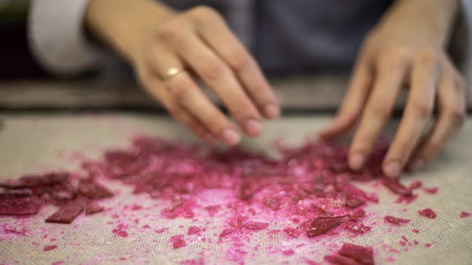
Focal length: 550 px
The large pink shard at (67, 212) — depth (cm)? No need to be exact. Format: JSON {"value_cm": 34}
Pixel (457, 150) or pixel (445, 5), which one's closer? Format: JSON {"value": "pixel (457, 150)"}
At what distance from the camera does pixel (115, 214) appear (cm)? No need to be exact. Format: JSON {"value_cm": 34}
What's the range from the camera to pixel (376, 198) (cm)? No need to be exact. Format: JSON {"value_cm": 36}
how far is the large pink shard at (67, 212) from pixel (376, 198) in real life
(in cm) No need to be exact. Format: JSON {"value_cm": 20}
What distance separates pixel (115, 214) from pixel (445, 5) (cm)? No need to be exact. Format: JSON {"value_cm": 33}
